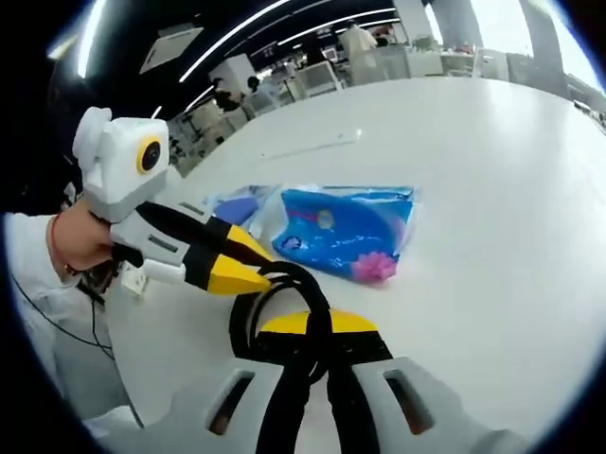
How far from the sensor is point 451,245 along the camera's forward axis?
0.139 m

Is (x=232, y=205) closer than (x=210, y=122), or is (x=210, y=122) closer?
(x=232, y=205)

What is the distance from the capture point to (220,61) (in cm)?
372.5

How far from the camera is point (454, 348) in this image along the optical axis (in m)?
0.087

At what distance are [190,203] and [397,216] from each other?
179 millimetres

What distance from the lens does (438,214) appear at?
16.4cm

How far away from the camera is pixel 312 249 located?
0.611 ft

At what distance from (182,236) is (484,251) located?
0.247 m

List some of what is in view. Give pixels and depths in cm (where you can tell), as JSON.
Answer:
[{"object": "cable", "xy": [241, 322]}, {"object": "white power strip", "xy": [312, 144], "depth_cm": 38.2}, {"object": "blue tissue pack", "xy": [346, 227], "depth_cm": 18.2}]

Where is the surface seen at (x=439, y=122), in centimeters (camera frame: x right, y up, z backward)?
(22.8, 17.9, -28.0)

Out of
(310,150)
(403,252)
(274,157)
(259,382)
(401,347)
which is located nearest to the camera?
(259,382)

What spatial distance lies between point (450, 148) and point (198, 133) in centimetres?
555.3

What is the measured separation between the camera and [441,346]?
3.63 inches

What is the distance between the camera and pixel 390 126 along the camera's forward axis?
0.325 meters

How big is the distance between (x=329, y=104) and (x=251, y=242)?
611mm

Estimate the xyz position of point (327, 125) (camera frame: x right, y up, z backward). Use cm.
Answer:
(3.0, 22.7, -43.8)

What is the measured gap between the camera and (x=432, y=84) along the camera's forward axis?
474 mm

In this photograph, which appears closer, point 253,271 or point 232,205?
point 253,271
